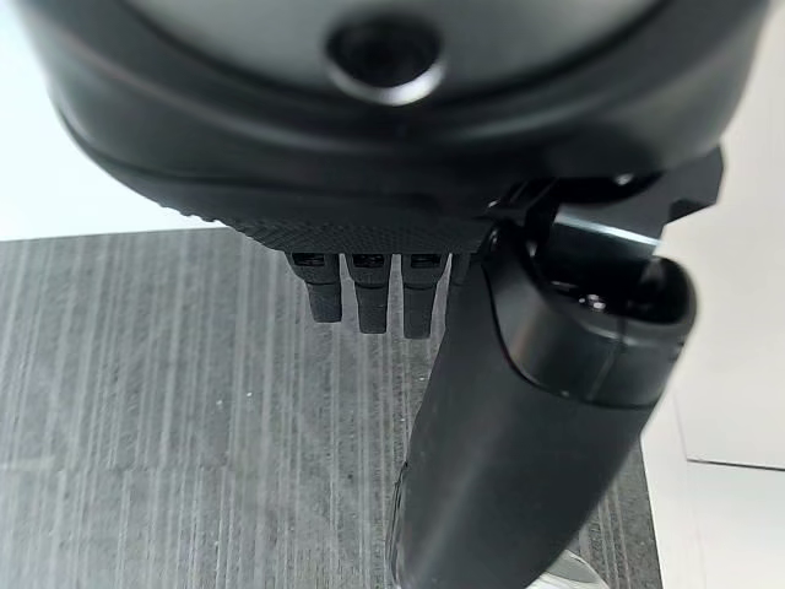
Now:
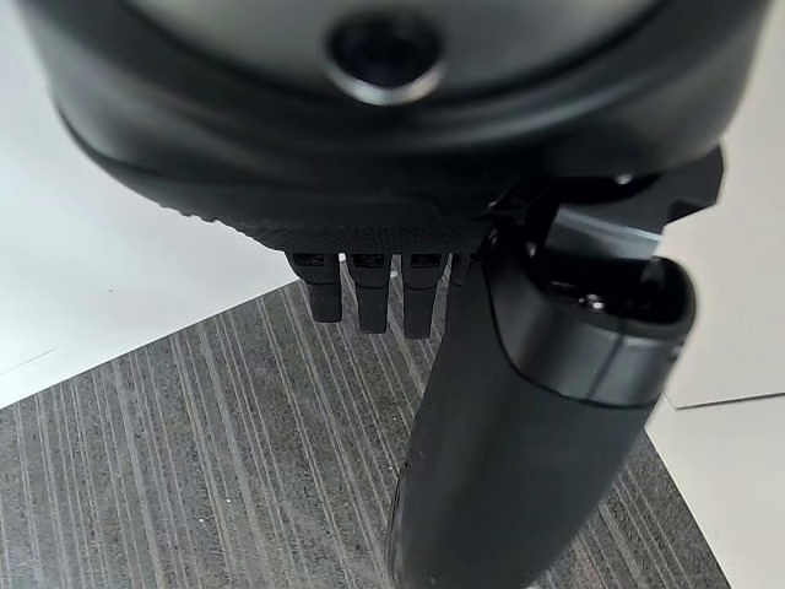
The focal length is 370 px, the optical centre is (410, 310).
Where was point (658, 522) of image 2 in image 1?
[622, 555]
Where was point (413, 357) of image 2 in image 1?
hidden
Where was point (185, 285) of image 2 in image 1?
hidden
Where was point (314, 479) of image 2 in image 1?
[331, 404]
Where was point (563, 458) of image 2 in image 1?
on the gripper
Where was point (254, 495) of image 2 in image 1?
[273, 397]
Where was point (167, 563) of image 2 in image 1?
[175, 428]
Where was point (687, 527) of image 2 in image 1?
[646, 569]
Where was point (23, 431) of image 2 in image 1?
[79, 264]
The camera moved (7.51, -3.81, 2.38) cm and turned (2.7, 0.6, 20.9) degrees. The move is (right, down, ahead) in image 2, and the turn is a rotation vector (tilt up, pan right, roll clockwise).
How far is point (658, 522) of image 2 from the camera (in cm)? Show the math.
Match in image 1: (622, 555)
Lens distortion: small
Corrected for the turn = (622, 555) rotated by (-2.7, -0.6, -20.9) degrees = (701, 484)
Parallax in x = 701 - 658 = 43 px
Pixels from centre = 701 - 410 = 291 px
Depth = (focal length × move right - pixels from centre × move ahead) / parallax = (370 × 7.51 - 291 × 2.38) / 43 = (2778.7 - 692.58) / 43 = 2086.12 / 43 = 48.5 cm
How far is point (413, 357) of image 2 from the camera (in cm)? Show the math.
Match in image 1: hidden, so can't triangulate
Estimated depth ≈ 56.4 cm
